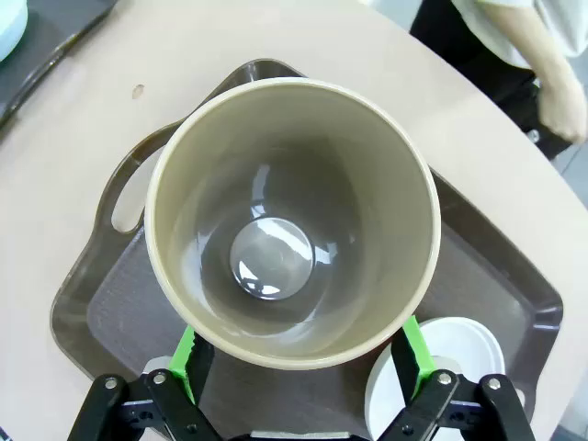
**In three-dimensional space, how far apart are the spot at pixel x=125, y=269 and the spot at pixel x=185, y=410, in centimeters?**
18.6

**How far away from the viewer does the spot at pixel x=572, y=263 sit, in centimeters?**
29.0

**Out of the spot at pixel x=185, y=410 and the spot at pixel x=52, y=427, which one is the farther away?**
spot at pixel x=52, y=427

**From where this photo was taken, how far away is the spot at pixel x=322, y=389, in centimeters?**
23.5

